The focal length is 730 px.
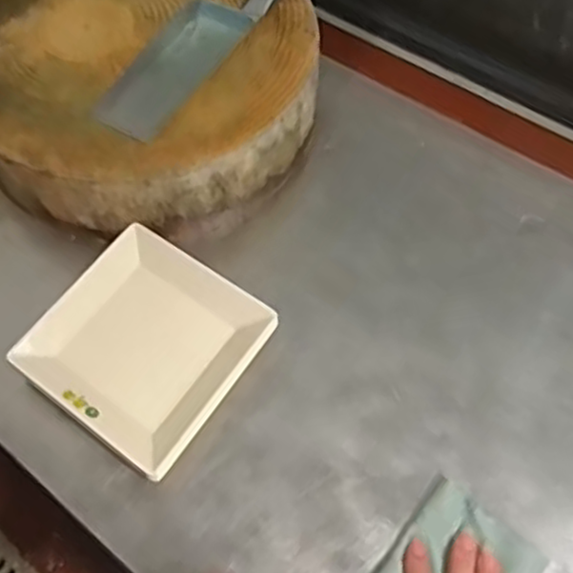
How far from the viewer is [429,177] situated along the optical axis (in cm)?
82.9

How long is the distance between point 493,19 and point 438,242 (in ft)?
4.490

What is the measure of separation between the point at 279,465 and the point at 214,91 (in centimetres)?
37.8

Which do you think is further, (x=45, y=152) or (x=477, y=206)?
(x=477, y=206)

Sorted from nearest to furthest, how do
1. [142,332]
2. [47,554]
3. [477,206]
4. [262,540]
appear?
[262,540], [142,332], [477,206], [47,554]

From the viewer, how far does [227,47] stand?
80.2cm

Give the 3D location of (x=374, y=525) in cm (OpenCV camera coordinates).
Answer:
(7.3, 20.1, 66.5)

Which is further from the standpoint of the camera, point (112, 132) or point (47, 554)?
point (47, 554)

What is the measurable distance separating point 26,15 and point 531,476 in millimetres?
730

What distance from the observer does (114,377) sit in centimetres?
70.1

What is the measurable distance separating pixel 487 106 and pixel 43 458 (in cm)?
178.1

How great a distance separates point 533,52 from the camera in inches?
76.53

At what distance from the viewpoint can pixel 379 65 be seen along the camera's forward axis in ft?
6.995

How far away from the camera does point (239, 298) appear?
2.419ft

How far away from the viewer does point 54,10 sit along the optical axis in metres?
0.834

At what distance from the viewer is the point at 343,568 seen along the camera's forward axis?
25.49 inches

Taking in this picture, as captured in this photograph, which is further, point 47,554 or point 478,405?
point 47,554

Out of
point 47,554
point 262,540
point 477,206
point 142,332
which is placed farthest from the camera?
point 47,554

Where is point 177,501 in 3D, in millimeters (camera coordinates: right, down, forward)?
(-99, 188, 675)

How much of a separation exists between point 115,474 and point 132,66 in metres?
0.423

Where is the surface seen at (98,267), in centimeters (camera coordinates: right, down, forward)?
(-19.3, -2.1, 73.8)

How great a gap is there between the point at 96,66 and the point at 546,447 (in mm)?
589

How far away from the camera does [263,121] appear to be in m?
0.723
